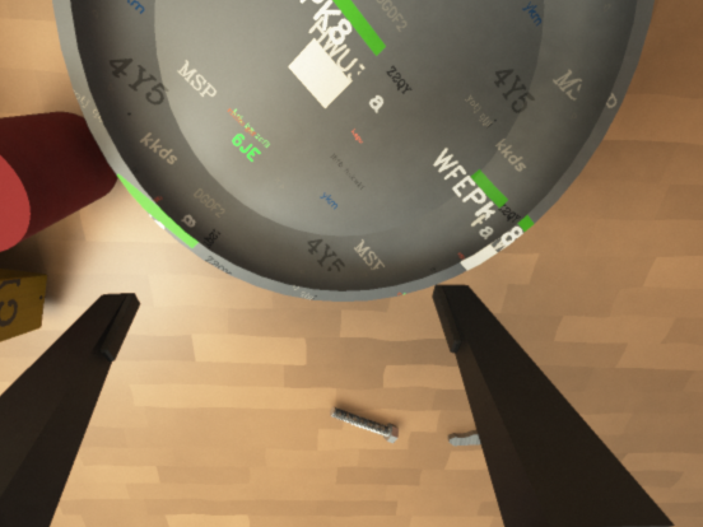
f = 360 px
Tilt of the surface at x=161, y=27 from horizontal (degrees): 1 degree
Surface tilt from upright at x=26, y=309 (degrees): 0 degrees
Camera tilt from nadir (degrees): 27 degrees
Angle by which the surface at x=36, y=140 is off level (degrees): 90 degrees
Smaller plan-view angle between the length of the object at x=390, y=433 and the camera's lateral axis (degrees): 30 degrees
